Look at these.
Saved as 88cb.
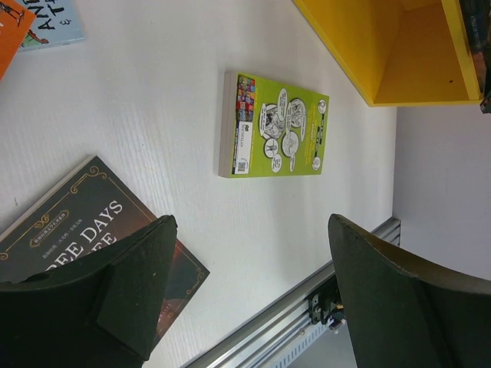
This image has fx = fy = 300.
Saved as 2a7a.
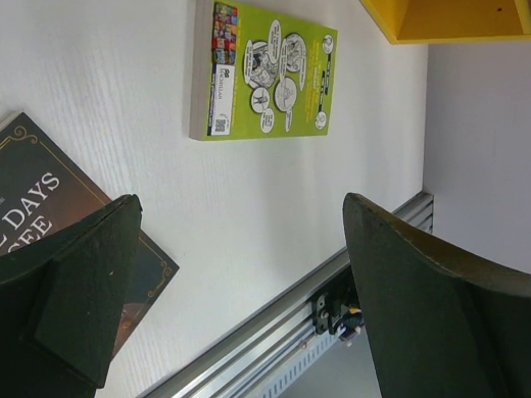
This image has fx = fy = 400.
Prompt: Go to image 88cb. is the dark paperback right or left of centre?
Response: left

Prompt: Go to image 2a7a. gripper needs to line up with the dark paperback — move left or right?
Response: left

